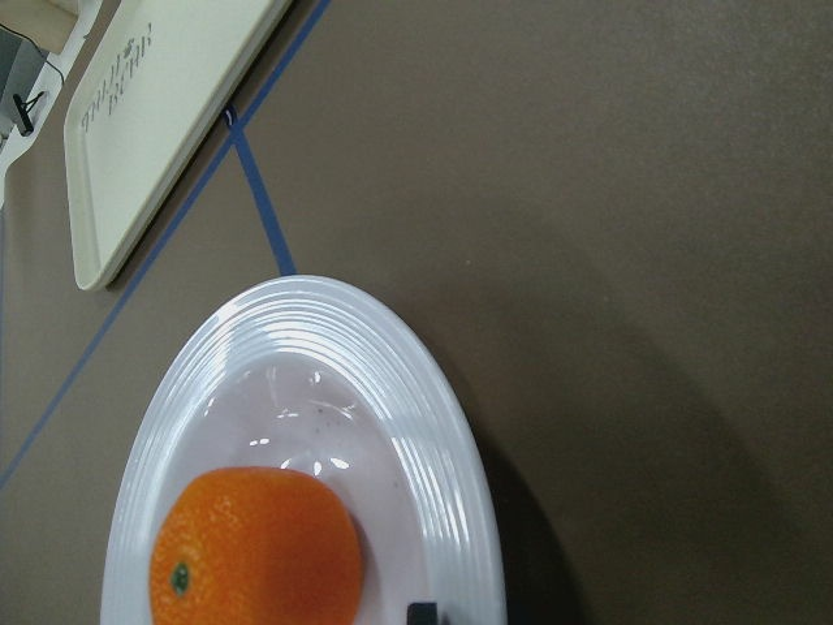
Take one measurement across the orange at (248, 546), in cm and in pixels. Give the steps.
Real size ≈ 6.3 cm
Edge pixels: (155, 546), (358, 546)
Apparent size = 358 - 155 = 203 px
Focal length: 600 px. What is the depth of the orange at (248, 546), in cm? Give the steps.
Distance = focal length * real size / apparent size = 600 * 6.3 / 203 = 18.6 cm
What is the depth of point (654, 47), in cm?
18.7
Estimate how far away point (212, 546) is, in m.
0.171
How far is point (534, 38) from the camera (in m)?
0.221
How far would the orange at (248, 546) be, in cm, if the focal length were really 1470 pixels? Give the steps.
Distance = focal length * real size / apparent size = 1470 * 6.3 / 203 = 45.6 cm
